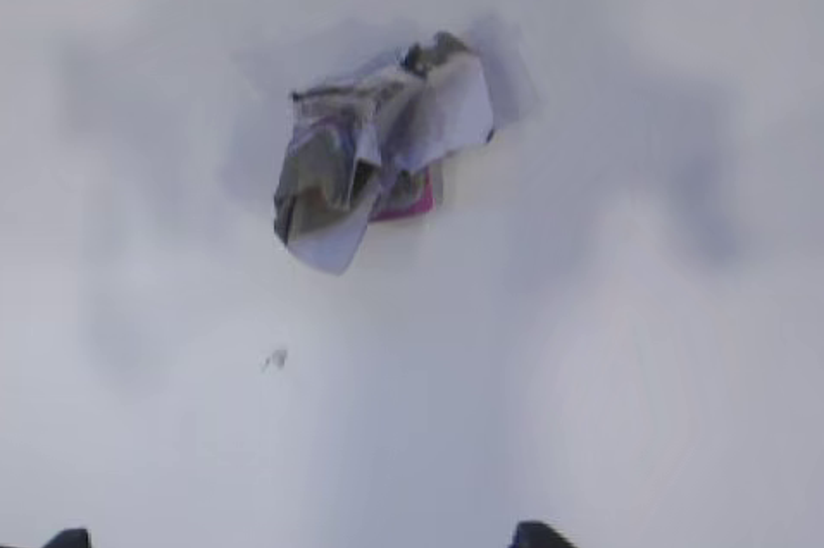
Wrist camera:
the crumpled paper ball span across (centimetres) = 3.9
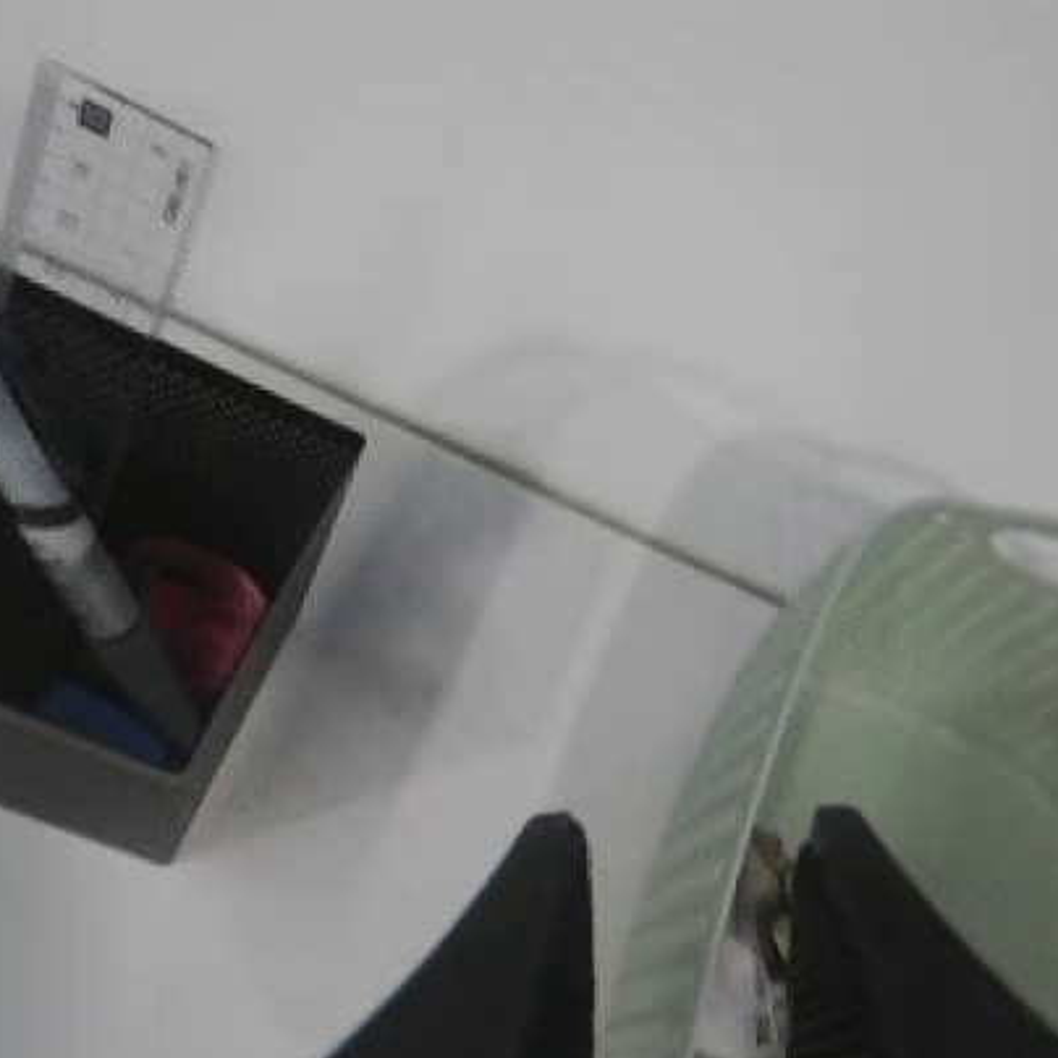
the ruler span across (centimetres) = 3.0
